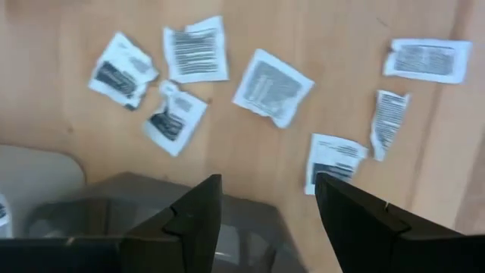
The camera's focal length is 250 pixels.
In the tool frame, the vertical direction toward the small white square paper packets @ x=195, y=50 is up.
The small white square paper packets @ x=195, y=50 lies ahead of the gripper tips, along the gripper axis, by 122 millimetres.
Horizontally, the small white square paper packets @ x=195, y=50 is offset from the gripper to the left.
